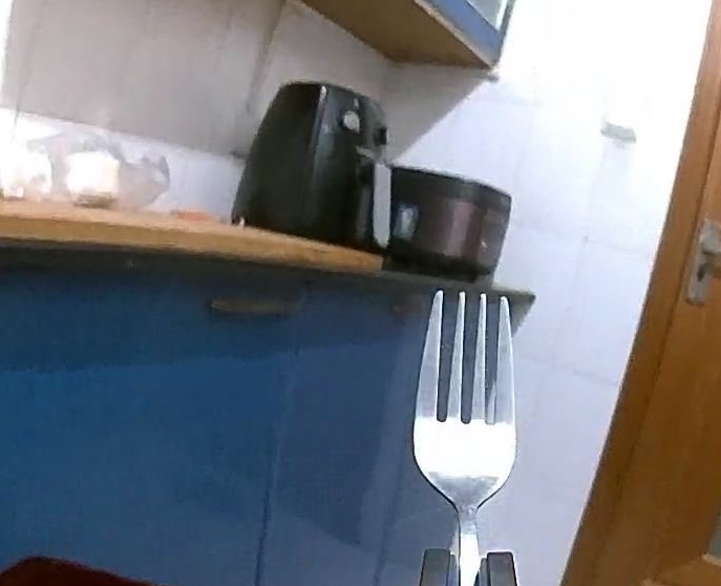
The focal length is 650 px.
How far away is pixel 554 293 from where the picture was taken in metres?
1.440

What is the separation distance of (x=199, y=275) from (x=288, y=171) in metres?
0.478

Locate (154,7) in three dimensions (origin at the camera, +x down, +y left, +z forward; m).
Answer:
(-0.528, 0.390, 1.071)

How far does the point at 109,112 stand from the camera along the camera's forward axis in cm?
106.5

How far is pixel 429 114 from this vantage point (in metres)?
1.632

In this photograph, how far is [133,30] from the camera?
1052 mm

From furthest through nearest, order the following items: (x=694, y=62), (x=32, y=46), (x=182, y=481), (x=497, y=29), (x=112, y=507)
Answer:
1. (x=497, y=29)
2. (x=694, y=62)
3. (x=32, y=46)
4. (x=182, y=481)
5. (x=112, y=507)

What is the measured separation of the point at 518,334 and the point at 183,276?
1.000 m

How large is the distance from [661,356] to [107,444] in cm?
113.9

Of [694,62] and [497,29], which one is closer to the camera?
[694,62]

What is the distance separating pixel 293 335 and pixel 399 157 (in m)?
0.954

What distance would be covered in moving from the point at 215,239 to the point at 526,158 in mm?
1023

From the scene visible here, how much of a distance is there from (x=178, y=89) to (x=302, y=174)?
32.8cm

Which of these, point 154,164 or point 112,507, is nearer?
point 112,507

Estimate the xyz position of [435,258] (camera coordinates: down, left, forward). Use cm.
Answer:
(-7.0, -15.0, 131.8)

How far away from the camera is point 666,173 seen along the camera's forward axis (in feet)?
4.302

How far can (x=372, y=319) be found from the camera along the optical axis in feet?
3.208

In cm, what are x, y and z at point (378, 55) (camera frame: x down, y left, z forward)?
(-62.6, -2.8, 162.8)

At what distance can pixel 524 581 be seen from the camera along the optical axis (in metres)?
1.440

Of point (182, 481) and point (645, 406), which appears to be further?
point (645, 406)

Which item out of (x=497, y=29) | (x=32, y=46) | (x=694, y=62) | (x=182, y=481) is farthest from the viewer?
(x=497, y=29)

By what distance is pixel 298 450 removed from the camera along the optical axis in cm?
89.5

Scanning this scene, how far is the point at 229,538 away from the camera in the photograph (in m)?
0.801
